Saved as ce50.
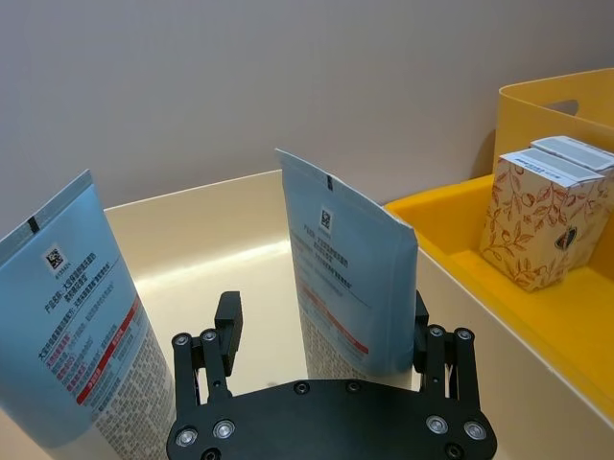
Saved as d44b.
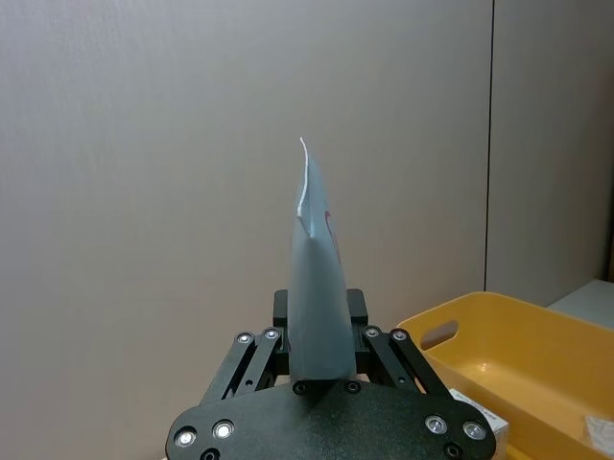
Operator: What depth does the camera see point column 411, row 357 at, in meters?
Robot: ~0.145 m
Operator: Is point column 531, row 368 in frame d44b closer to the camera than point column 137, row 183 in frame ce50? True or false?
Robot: False
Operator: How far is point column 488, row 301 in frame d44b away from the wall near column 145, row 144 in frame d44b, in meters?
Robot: ~0.514 m
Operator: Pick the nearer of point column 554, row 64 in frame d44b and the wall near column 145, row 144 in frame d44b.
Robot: The wall near column 145, row 144 in frame d44b
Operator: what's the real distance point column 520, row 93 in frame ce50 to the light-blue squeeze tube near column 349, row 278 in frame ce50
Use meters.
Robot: ~0.391 m
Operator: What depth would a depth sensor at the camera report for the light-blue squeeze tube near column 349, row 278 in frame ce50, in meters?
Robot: ~0.150 m
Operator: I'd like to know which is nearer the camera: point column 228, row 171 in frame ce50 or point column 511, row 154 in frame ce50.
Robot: Point column 511, row 154 in frame ce50
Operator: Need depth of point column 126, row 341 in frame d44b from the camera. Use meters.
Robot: ~0.329 m
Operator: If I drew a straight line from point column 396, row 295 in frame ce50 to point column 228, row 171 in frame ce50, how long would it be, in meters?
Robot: ~0.267 m
